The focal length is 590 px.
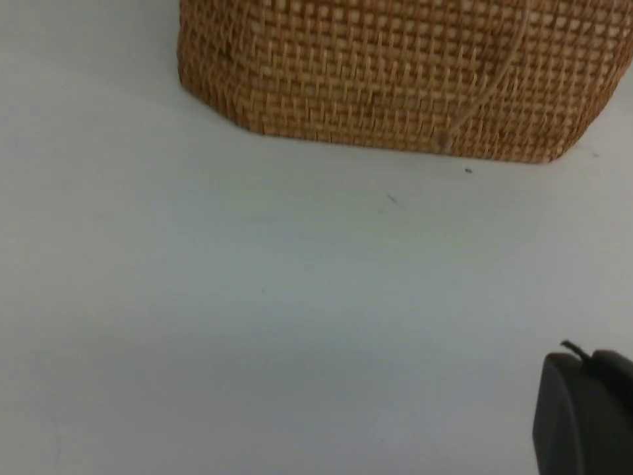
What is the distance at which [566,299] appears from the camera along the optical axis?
0.30 metres

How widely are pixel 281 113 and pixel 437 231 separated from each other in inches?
4.09

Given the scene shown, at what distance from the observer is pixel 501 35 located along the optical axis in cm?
28.2

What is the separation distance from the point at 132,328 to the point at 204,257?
4.8 centimetres

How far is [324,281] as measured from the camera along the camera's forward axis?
27.1 cm

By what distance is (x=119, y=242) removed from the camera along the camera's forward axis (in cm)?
25.9

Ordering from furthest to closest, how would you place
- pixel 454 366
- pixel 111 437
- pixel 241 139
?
pixel 241 139
pixel 454 366
pixel 111 437

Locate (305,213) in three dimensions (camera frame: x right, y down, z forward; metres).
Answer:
(-0.005, -0.012, 0.302)

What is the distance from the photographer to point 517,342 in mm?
272

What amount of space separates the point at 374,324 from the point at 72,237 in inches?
5.23

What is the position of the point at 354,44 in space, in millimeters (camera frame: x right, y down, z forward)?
(18, -91, 281)

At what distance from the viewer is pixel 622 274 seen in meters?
0.33

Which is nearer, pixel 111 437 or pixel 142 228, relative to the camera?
pixel 111 437

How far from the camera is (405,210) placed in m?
0.32

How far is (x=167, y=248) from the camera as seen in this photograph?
263mm

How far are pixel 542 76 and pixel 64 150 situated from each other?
23.9cm

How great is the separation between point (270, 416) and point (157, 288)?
72mm

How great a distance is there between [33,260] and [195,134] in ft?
0.38

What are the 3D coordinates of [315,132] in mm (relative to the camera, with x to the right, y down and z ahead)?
(0, -56, 320)

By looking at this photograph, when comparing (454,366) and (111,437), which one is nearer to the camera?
(111,437)

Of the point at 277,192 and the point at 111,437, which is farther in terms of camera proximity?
the point at 277,192

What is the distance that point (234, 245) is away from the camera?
274 mm

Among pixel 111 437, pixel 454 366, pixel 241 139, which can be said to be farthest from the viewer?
pixel 241 139
